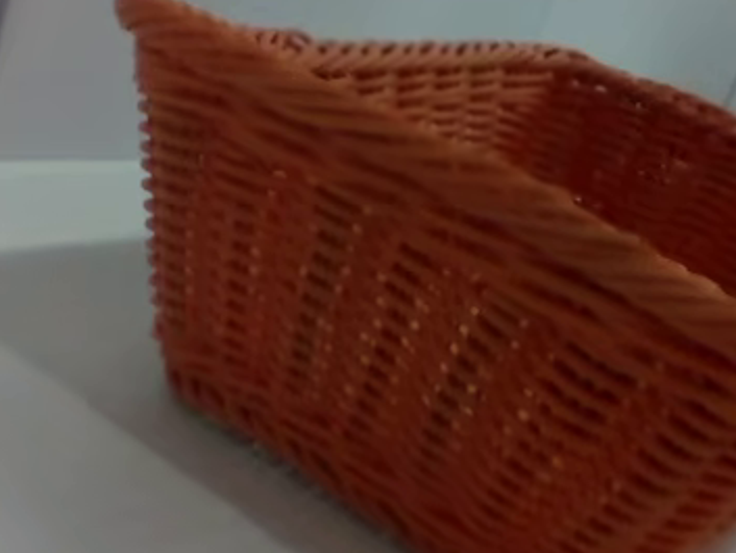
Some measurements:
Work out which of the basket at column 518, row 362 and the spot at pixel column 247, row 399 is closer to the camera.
The basket at column 518, row 362

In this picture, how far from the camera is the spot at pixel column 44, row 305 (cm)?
Around 35.5 cm

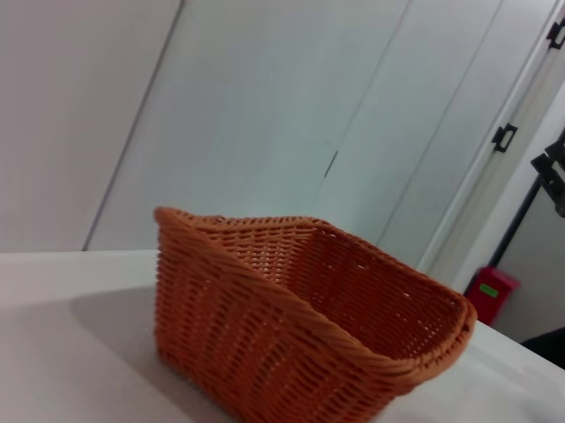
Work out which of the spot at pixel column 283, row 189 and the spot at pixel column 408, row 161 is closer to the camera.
The spot at pixel column 283, row 189

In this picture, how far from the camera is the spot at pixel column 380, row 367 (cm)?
Around 26.8 cm

